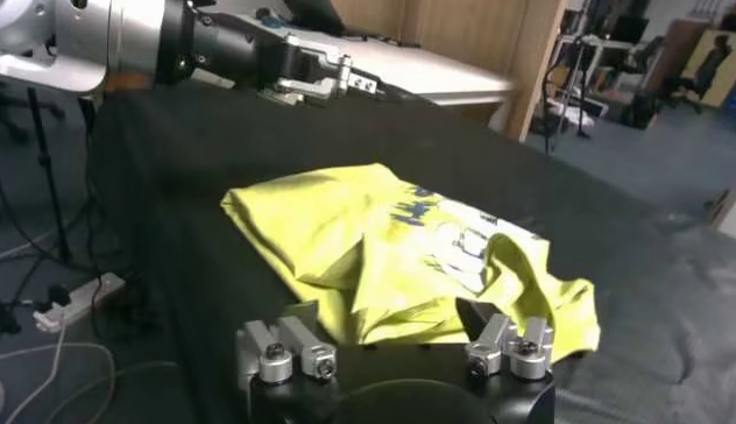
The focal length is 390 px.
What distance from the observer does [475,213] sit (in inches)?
13.60

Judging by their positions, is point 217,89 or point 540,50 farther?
point 540,50

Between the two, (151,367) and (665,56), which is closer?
(151,367)

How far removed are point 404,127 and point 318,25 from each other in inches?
46.30

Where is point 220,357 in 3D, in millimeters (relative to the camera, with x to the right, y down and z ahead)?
(-92, 91, 238)

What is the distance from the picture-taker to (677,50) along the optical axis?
543.9 centimetres

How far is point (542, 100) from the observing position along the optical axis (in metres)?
3.743

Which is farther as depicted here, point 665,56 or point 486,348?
point 665,56

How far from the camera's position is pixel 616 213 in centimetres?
48.6

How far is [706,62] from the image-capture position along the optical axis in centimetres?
530.5

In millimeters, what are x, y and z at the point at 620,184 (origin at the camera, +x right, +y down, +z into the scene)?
(1825, -197, 2743)

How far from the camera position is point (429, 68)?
1257mm

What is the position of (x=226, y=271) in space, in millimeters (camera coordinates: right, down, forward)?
(-112, 48, 303)

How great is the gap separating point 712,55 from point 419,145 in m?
6.900

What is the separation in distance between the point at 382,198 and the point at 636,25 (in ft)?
21.644

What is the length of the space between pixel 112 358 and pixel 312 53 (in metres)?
1.091

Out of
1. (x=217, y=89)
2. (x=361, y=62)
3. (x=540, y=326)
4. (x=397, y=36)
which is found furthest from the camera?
(x=397, y=36)

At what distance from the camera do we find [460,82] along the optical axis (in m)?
1.142

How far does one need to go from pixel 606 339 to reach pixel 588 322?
0.92 inches

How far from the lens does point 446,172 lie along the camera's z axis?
0.527m

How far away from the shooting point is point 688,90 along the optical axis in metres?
5.512

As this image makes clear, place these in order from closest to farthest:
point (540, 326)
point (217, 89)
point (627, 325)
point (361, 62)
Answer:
point (540, 326), point (627, 325), point (217, 89), point (361, 62)

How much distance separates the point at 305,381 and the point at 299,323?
0.121ft
